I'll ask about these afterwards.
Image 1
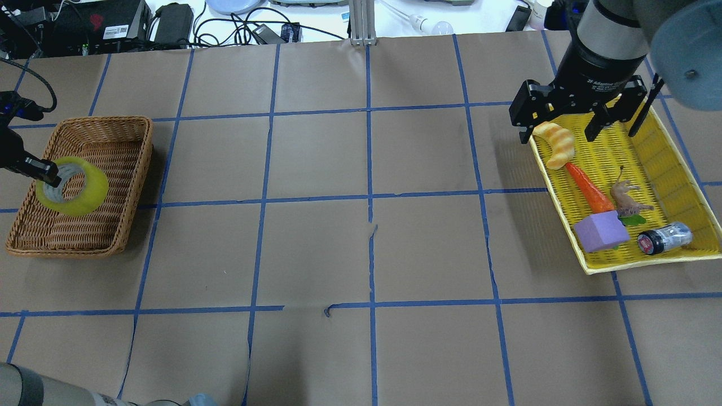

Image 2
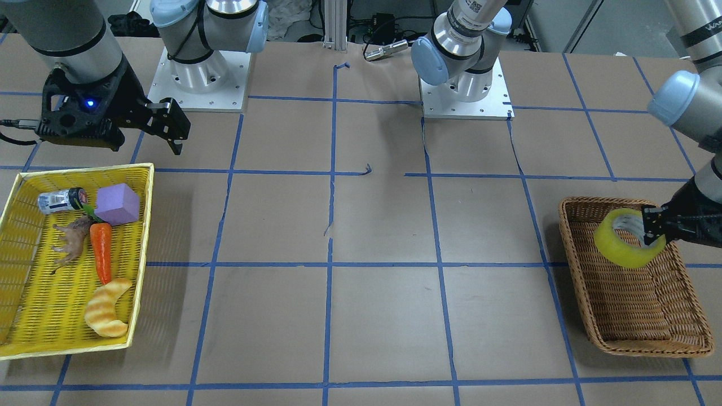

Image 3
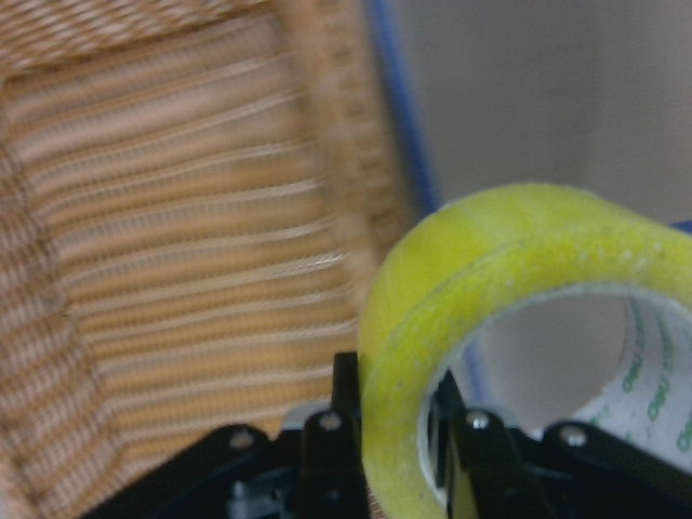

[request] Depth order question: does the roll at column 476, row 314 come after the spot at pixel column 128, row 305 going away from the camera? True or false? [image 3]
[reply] False.
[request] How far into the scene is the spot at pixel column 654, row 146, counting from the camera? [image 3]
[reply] I'd say 0.273m.
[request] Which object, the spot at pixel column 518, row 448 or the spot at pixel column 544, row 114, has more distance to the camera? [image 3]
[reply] The spot at pixel column 544, row 114.
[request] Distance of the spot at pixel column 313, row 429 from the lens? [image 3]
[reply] The depth is 0.108m.
